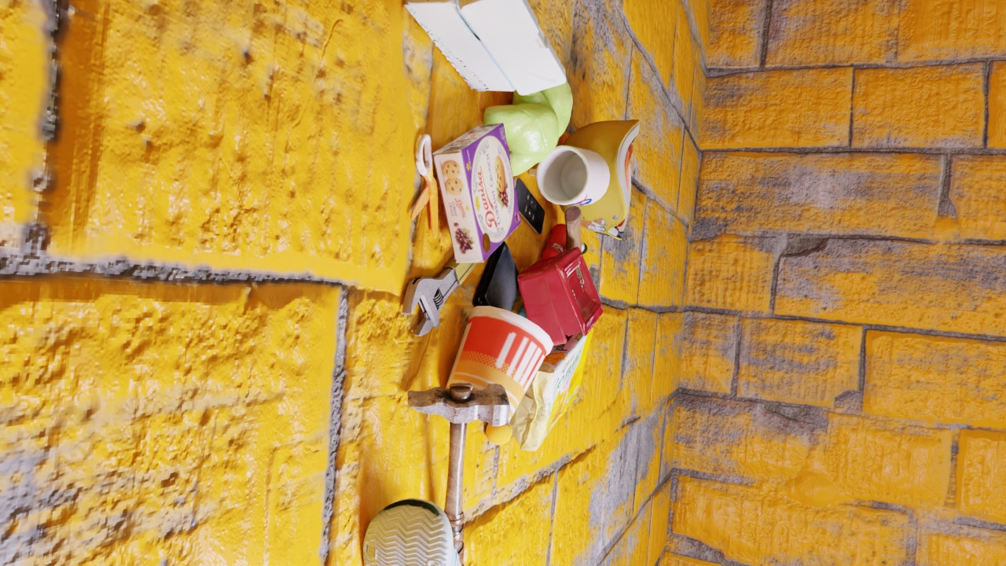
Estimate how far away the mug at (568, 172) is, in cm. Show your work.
Edge pixels: (536, 177), (610, 177)
Physical span ≈ 11.9 cm
Apparent span = 610 − 536 = 74 px
Focal length ≈ 720 px
Distance from the camera = focal length × physical span / apparent span = 720 × 11.9 / 74 = 115.8 cm
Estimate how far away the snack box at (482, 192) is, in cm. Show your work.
Edge pixels: (464, 132), (490, 255)
Physical span ≈ 16.1 cm
Apparent span = √((490 − 464)² + (255 − 132)²) = 126 px
Distance from the camera = focal length × physical span / apparent span = 720 × 16.1 / 126 = 92.0 cm
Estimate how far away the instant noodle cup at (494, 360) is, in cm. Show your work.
Edge pixels: (513, 312), (475, 389)
Physical span ≈ 11.6 cm
Apparent span = √((513 − 475)² + (389 − 312)²) = 86 px
Distance from the camera = focal length × physical span / apparent span = 720 × 11.6 / 86 = 97.1 cm
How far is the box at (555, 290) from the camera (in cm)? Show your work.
Edge pixels: (533, 264), (565, 343)
Physical span ≈ 13.7 cm
Apparent span = √((565 − 533)² + (343 − 264)²) = 85 px
Distance from the camera = focal length × physical span / apparent span = 720 × 13.7 / 85 = 116.0 cm
